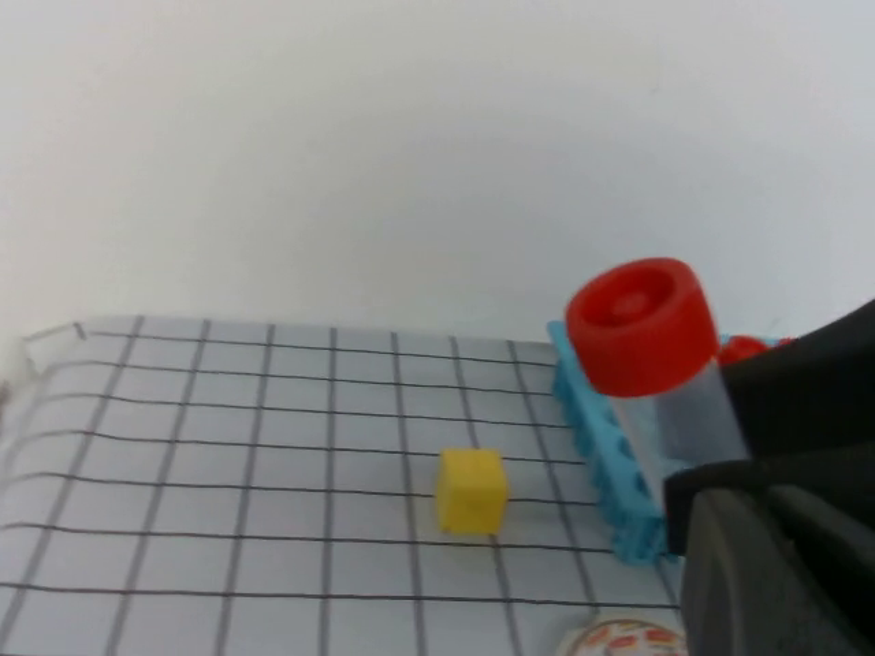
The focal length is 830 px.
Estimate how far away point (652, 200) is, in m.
0.64
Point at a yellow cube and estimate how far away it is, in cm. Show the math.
Position in the image: (470, 489)
Endpoints: (471, 448), (471, 535)
Apparent span = 535 - 448 = 87 px
True span ~ 5.1 cm
Distance = focal length * true span / apparent span = 830 * 5.1 / 87 = 48.7 cm
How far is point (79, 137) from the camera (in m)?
0.59
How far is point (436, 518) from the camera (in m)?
0.51
